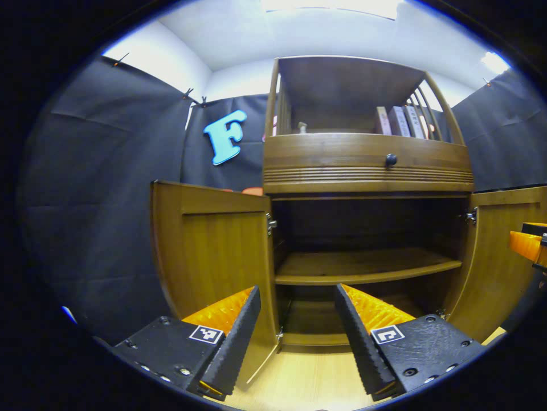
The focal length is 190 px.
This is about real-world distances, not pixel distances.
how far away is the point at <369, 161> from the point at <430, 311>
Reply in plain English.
Looks like 0.668 m.
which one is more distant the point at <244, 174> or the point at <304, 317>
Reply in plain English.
The point at <244, 174>, I'd say.
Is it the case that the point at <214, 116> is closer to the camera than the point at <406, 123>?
no
